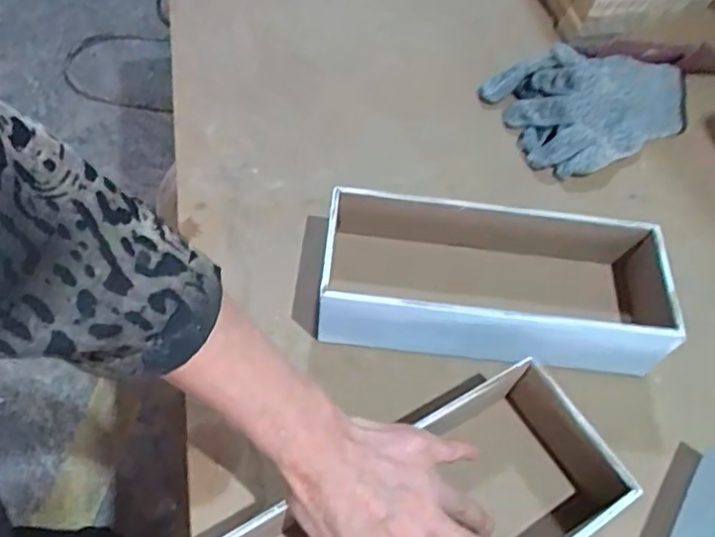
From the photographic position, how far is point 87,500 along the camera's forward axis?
1.067 metres

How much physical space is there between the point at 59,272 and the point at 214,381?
0.282 ft

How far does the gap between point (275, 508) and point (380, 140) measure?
39.7cm

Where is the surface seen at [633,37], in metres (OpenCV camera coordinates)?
(0.332, -0.278, 0.745)

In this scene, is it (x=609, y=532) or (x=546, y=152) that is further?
(x=546, y=152)

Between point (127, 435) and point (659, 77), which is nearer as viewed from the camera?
point (659, 77)

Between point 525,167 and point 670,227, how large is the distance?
0.146 m

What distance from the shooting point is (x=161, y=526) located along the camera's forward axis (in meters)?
1.064

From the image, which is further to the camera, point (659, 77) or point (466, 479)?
point (659, 77)

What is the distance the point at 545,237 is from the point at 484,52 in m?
0.394

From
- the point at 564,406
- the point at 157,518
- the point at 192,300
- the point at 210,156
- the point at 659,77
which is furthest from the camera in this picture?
the point at 157,518

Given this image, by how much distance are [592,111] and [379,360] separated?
33.4cm

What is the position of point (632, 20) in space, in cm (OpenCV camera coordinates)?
(31.9, -28.8, 71.8)

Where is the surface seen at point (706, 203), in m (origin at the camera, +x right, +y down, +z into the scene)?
(0.345, -0.064, 0.613)

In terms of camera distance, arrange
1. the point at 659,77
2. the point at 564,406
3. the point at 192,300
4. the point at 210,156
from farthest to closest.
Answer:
the point at 659,77 > the point at 210,156 > the point at 564,406 > the point at 192,300

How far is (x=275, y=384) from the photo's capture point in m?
0.307

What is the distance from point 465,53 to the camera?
0.813 meters

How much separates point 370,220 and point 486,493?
8.93 inches

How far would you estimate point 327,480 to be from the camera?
0.328 m

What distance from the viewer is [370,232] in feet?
1.707

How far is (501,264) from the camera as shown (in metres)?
0.540

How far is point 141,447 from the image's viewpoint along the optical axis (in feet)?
3.668

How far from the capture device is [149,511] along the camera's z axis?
42.20 inches
